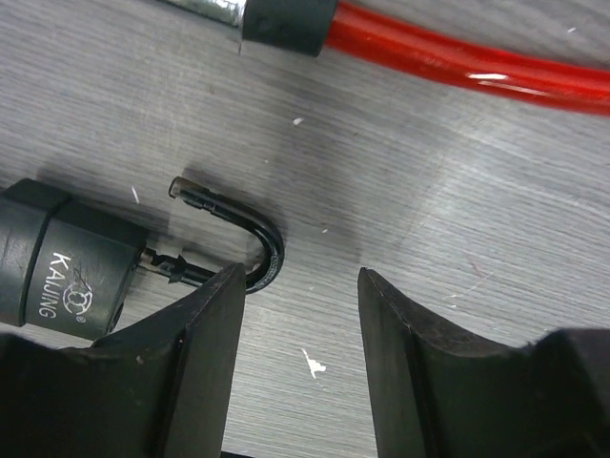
how far between pixel (4, 260) and the table at (457, 211)
A: 166 mm B: 85 mm
A: 166 mm
Estimate how far pixel (253, 378) lies from the black collar at (287, 19) in the physical scene.
A: 511 mm B: 173 mm C: 248 mm D: 356 mm
B: 173 mm
What's the length of the vector from pixel (349, 424) to pixel (82, 340)?
A: 79 mm B: 111 mm C: 57 mm D: 156 mm
D: 156 mm
Work out how far the black collar at (287, 19) is from the camera's viewpoint.
A: 62 mm B: 41 mm C: 93 mm
C: 93 mm
Which has the larger depth value, pixel (253, 378) or the table at (457, 211)?
A: the table at (457, 211) B: pixel (253, 378)
B: pixel (253, 378)
Does pixel (462, 264) sit beyond the 370 mm mark from the camera?
A: No B: Yes
A: No
